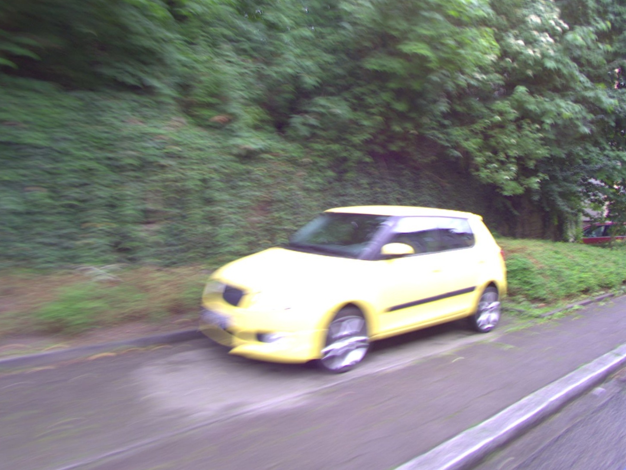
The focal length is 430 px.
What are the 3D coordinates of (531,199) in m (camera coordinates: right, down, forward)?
(5.79, -0.91, 11.26)

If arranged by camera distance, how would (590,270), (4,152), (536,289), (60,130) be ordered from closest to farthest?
(4,152)
(60,130)
(536,289)
(590,270)

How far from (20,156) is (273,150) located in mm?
3417

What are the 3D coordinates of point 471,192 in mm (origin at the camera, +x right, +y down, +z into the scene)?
(3827, -978, 10291)

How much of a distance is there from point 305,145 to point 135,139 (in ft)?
9.92

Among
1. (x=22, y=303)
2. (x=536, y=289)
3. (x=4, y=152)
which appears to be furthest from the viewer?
(x=536, y=289)

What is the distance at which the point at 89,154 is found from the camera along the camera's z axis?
17.4ft

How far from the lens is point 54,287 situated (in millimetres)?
4745

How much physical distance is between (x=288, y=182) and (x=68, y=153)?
10.6 ft

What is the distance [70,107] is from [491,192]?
9.46 m

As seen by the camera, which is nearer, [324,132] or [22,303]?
[22,303]

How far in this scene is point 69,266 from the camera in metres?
5.31

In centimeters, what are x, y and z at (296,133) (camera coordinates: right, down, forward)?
(-29, -179, 783)

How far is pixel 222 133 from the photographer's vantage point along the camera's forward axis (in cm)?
652

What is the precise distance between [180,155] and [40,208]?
1.78m

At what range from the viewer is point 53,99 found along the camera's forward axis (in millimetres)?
5320

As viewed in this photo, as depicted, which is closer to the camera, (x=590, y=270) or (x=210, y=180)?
(x=210, y=180)

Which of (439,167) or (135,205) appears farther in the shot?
(439,167)

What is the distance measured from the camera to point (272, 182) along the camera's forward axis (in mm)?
7027

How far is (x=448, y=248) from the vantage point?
4.77m

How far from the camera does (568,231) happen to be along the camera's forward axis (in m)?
13.9

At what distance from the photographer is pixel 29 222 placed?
5046 mm

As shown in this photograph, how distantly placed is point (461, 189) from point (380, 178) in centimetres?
269
